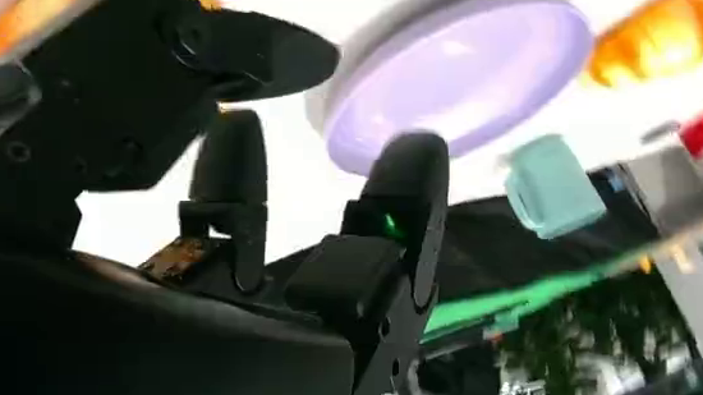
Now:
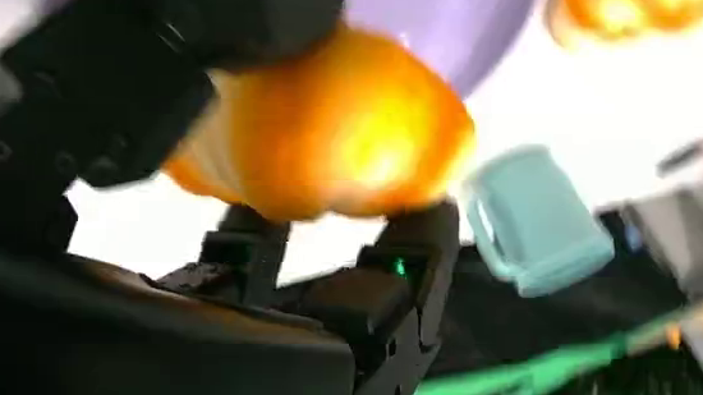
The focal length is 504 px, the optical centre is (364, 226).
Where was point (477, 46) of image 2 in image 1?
[532, 93]
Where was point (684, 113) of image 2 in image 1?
[662, 106]
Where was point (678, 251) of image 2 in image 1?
[654, 187]
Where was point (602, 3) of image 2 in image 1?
[611, 72]
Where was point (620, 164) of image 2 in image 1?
[612, 139]
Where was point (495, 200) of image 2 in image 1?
[524, 173]
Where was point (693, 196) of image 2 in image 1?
hidden
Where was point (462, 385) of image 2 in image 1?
[470, 304]
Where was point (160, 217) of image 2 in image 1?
[305, 192]
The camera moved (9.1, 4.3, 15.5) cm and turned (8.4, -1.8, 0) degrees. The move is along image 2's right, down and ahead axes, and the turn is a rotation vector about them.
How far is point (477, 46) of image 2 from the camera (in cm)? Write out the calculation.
Match in image 1: (532, 93)
Lens distortion: small
Corrected for the turn = (532, 93) rotated by (-8.4, 1.8, 0) degrees = (545, 169)
Shift in y = 169 - 46 = 123 px
Pixels from centre = 169 - 226 = -57 px
Depth = (focal length * move down - pixels from centre * move ahead) / shift = (504 * 4.3 - (-57) * 15.5) / 123 = (2167.2 - (-883.5)) / 123 = 3050.7 / 123 = 24.8 cm
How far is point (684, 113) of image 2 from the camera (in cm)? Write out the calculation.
Match in image 1: (662, 106)
Lens distortion: small
Corrected for the turn = (662, 106) rotated by (-8.4, 1.8, 0) degrees = (676, 180)
Shift in y = 180 - 113 = 67 px
Pixels from centre = 180 - 226 = -46 px
Depth = (focal length * move down - pixels from centre * move ahead) / shift = (504 * 4.3 - (-46) * 15.5) / 67 = (2167.2 - (-713)) / 67 = 2880.2 / 67 = 43.0 cm
